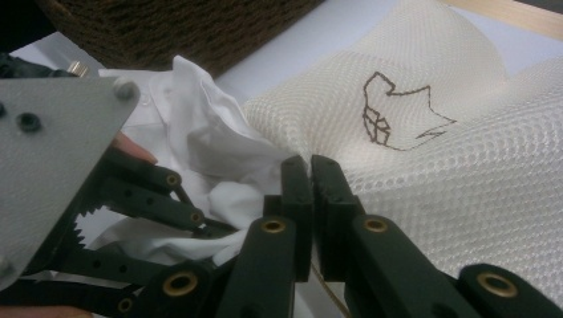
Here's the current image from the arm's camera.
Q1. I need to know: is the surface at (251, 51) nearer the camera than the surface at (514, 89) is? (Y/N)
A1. N

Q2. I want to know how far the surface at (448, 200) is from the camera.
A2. By my estimate, the surface at (448, 200) is 131 mm from the camera.

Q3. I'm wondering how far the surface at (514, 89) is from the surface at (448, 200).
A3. The actual distance between the surface at (448, 200) and the surface at (514, 89) is close to 226 mm.

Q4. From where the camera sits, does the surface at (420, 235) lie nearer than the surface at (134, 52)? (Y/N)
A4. Y

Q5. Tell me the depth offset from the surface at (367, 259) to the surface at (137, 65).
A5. Taking the surface at (367, 259) as the reference, the surface at (137, 65) is farther away by 200 mm.

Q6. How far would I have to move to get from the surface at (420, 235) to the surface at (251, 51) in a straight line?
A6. The vector from the surface at (420, 235) to the surface at (251, 51) has a length of 298 mm.

